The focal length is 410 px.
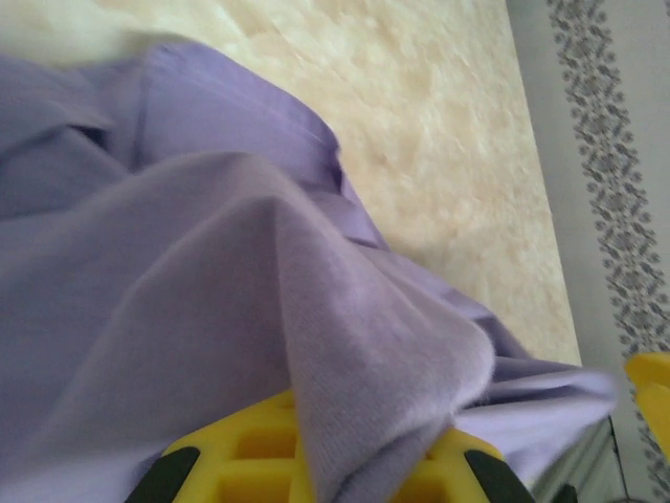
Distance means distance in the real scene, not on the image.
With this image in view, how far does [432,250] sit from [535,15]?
522 millimetres

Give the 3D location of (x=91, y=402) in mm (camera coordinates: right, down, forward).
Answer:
(-78, 49, 134)

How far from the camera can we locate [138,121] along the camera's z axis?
20.3 cm

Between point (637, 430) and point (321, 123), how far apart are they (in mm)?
689

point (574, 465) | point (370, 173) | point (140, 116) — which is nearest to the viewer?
point (140, 116)

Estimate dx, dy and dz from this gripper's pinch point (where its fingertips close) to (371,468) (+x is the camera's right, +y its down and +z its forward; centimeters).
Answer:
(0.5, -0.3, -3.4)

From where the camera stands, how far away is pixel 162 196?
16.8cm

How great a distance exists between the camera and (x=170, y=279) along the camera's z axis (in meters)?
0.14

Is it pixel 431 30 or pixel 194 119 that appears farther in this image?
pixel 431 30

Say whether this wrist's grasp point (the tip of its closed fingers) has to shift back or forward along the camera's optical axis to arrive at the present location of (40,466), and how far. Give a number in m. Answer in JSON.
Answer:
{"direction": "forward", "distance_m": 0.035}

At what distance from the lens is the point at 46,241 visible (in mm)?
158

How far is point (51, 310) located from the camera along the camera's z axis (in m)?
0.15

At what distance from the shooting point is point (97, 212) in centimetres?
16.4

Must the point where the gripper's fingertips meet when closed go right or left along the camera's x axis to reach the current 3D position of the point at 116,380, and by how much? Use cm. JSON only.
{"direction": "left", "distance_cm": 7.1}

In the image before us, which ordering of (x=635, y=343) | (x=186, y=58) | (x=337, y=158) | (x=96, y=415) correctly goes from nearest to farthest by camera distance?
1. (x=96, y=415)
2. (x=186, y=58)
3. (x=337, y=158)
4. (x=635, y=343)

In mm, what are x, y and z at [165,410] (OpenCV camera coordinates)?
(-53, 51, 134)

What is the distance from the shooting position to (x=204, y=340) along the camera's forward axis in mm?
137

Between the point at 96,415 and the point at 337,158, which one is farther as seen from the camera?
the point at 337,158

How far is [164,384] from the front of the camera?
5.33 inches

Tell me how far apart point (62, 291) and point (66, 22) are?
0.13 metres

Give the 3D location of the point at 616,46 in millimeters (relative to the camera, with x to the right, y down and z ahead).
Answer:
(413, -299, 584)

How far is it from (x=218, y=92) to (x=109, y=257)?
4.93 inches

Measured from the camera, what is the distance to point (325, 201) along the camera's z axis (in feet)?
0.91

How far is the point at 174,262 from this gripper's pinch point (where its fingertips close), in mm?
75

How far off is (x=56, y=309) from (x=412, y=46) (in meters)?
0.39

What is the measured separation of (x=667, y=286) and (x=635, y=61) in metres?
0.32

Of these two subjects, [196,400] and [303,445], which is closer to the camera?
[303,445]
